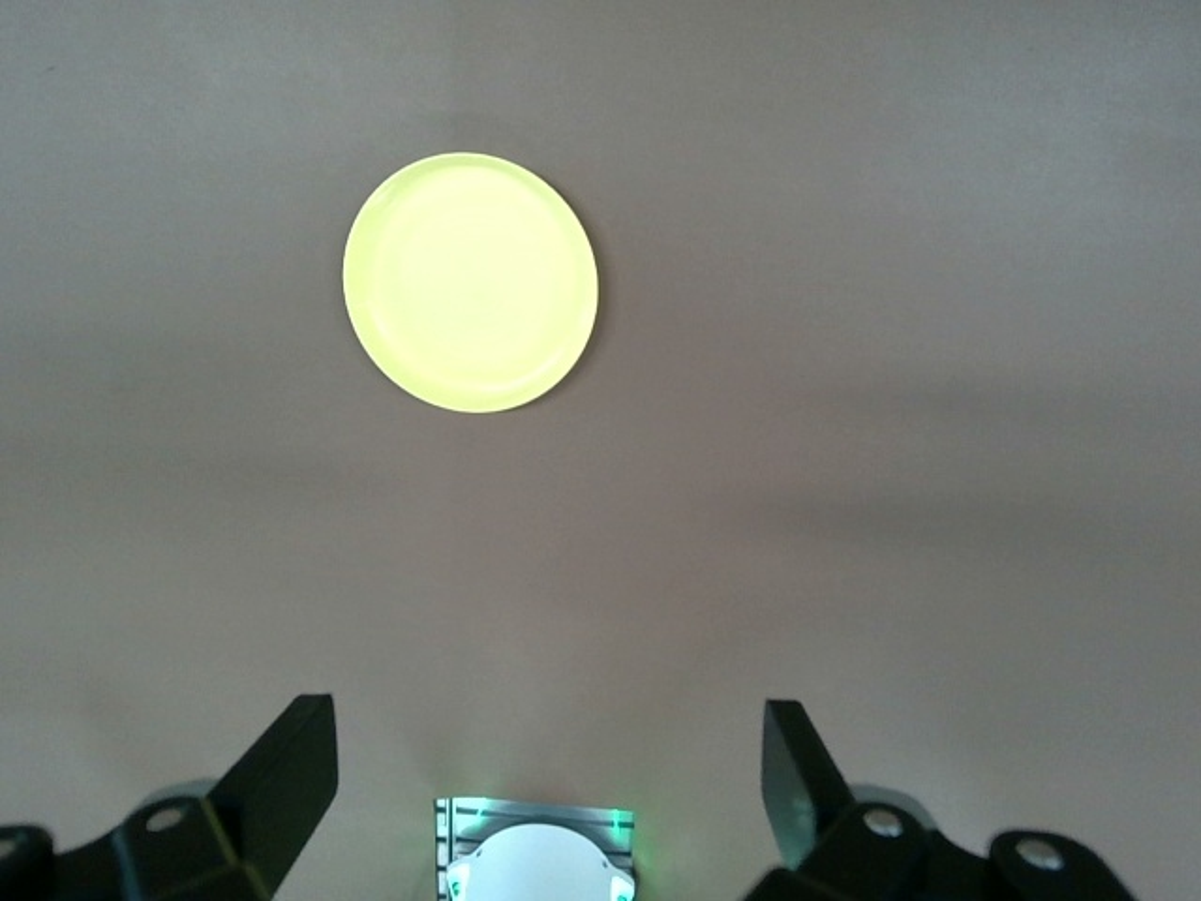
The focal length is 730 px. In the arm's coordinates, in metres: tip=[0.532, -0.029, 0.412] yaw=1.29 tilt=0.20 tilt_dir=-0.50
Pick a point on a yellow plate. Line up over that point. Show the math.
Yellow plate: pixel (470, 267)
Where the gripper would land: (608, 365)
Gap right in the image ≈ -0.103 m
Gap up in the image ≈ 0.074 m
Image right, in the arm's axes = (cos(yaw), sin(yaw)) = (cos(1.29), sin(1.29)) = (0.277, 0.961)
Image up, in the arm's axes = (-sin(yaw), cos(yaw)) = (-0.961, 0.277)
Move = gap right × image right + gap up × image up = -0.103 × (0.277, 0.961) + 0.074 × (-0.961, 0.277) = (-0.100, -0.078) m
New position = tip + move = (0.532, -0.029) + (-0.100, -0.078) = (0.432, -0.107) m
Distance to move = √((-0.100)² + (-0.078)²) = 0.127 m
Already lined up (within 0.02 m)? 0.127 ≥ 0.02, so no
